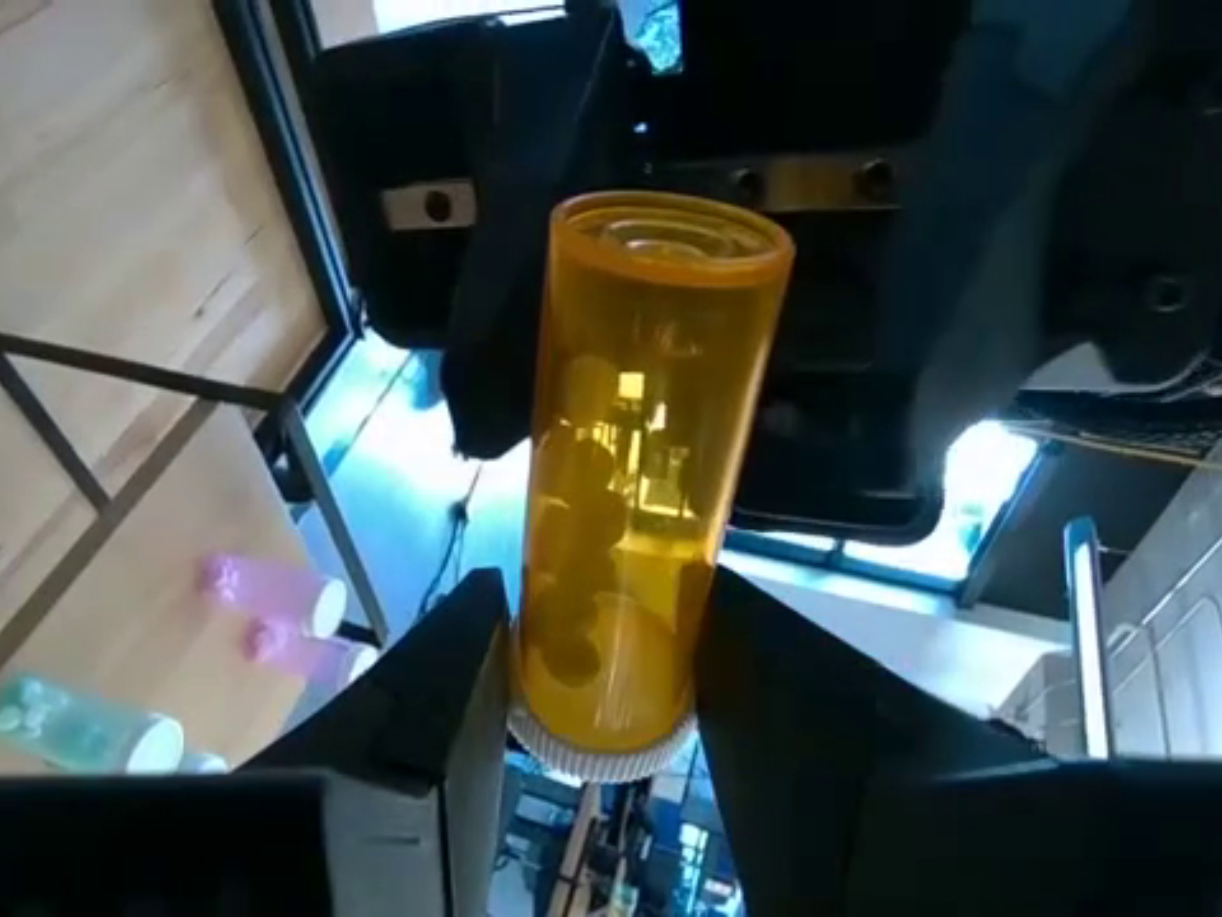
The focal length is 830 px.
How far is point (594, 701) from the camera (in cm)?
9.5
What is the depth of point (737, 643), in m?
0.08
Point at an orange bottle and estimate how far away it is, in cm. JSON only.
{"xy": [635, 472], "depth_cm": 8.5}
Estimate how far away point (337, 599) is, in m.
0.49
